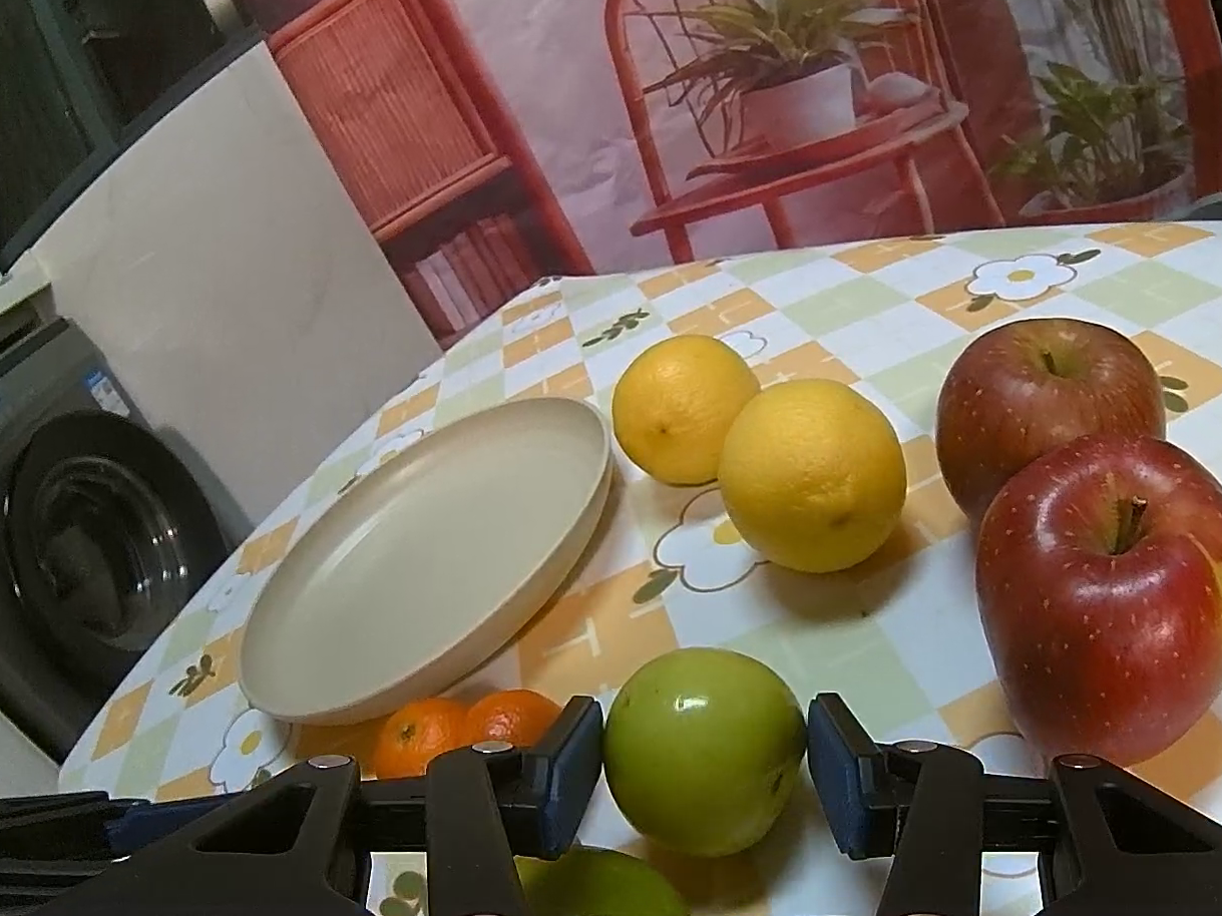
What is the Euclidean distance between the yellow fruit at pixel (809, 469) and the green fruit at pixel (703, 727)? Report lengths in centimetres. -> Around 9.1 centimetres, point to point.
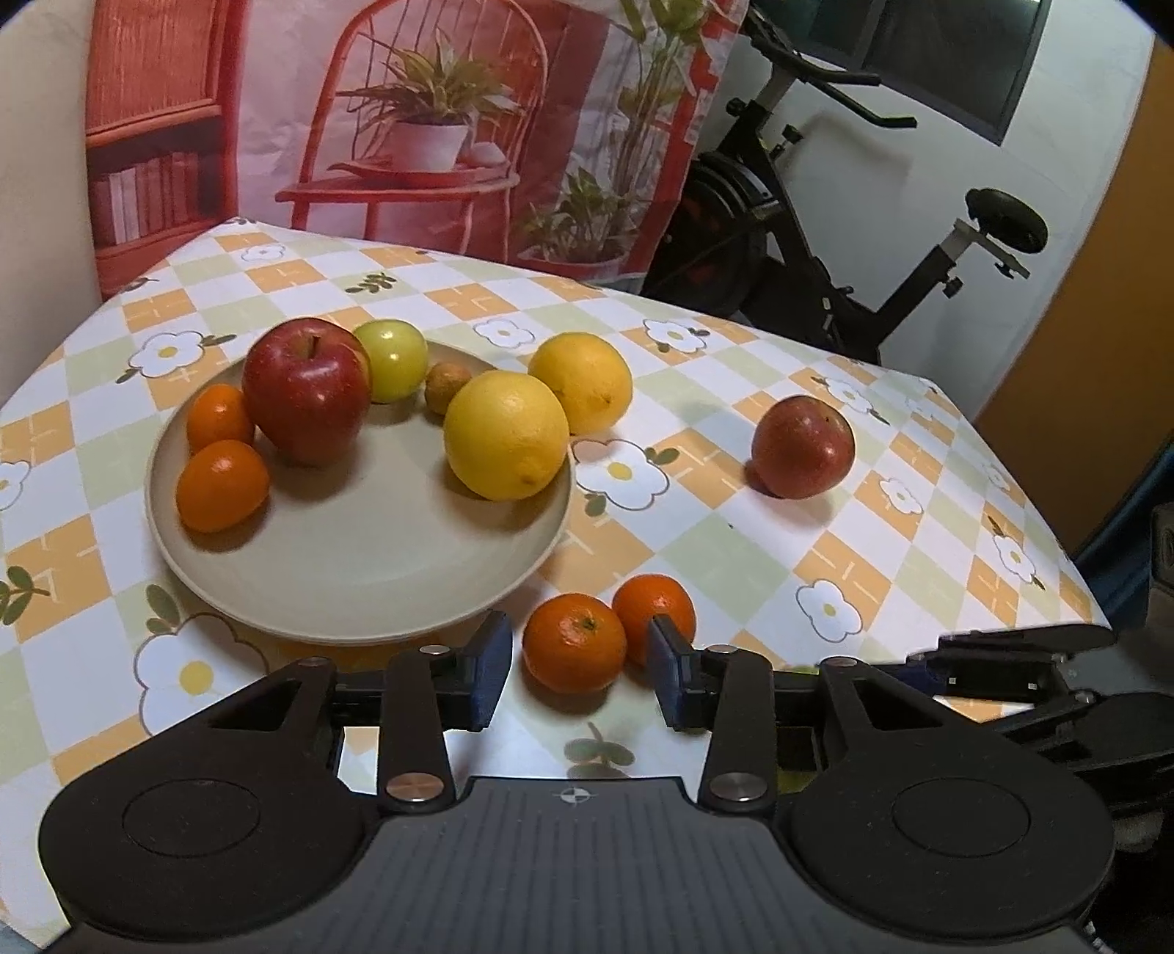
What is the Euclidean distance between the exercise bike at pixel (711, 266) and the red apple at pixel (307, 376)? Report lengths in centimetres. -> Around 134.1 centimetres, point to point.
